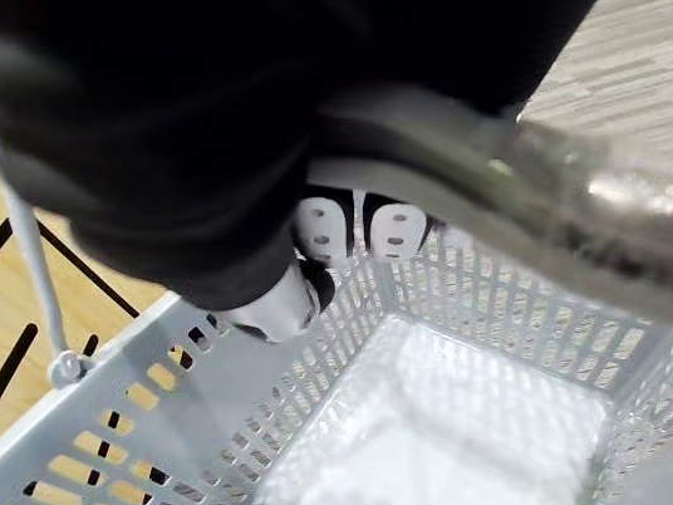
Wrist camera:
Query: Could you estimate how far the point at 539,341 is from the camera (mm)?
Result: 298
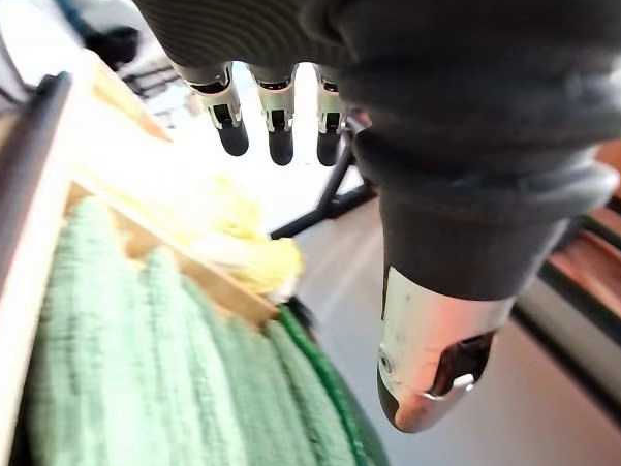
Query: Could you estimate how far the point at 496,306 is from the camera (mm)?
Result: 71
